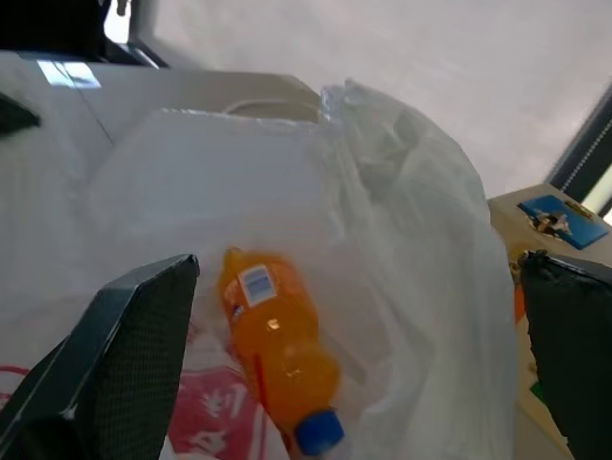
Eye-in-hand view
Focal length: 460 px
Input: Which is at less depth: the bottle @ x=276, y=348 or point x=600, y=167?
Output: The bottle @ x=276, y=348.
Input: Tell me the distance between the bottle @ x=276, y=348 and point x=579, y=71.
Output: 0.678 meters.
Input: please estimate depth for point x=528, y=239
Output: 0.364 meters.
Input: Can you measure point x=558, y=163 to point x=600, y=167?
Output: 0.059 meters.
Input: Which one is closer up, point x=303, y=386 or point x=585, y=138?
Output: Point x=303, y=386.
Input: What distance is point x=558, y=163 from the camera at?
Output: 0.722 meters.
